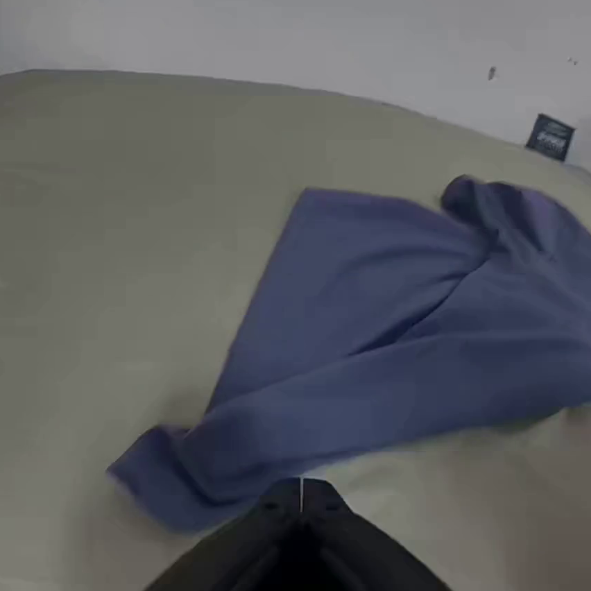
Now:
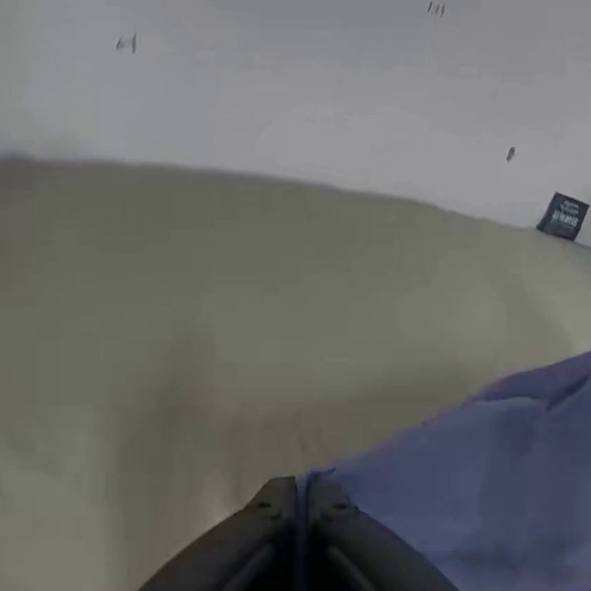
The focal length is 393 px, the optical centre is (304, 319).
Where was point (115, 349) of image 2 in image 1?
[131, 140]
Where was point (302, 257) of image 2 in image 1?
[296, 115]
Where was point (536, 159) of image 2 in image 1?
[516, 79]
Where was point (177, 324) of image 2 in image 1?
[185, 132]
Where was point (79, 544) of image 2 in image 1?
[68, 231]
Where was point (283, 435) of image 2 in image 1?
[268, 183]
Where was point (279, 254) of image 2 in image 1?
[276, 112]
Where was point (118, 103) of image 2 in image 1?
[144, 24]
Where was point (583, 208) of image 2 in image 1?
[569, 131]
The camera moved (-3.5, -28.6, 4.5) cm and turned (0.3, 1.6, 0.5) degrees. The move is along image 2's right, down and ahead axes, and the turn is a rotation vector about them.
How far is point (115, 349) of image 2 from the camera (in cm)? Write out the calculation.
Match in image 1: (131, 140)
Lens distortion: too large to triangulate
Estimated depth ≈ 43.8 cm
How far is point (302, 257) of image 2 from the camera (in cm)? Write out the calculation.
Match in image 1: (296, 115)
Lens distortion: too large to triangulate
Estimated depth ≈ 65.2 cm
